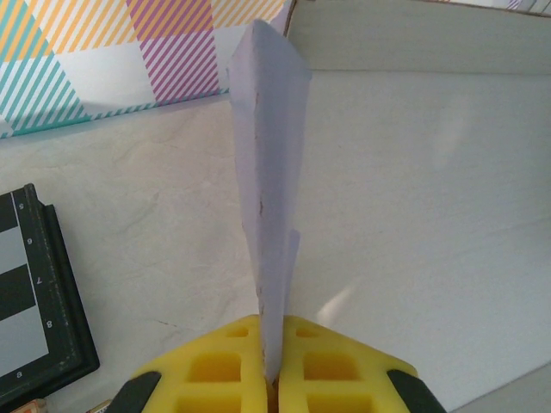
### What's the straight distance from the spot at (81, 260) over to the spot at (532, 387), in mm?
~361 mm

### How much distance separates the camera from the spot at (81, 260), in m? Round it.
It's 0.33 m away.

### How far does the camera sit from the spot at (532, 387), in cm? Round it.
About 18 cm from the camera.

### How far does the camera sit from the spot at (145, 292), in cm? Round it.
32 cm or so.

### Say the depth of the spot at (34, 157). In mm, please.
Estimated at 386 mm.

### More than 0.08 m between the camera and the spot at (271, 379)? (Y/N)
N

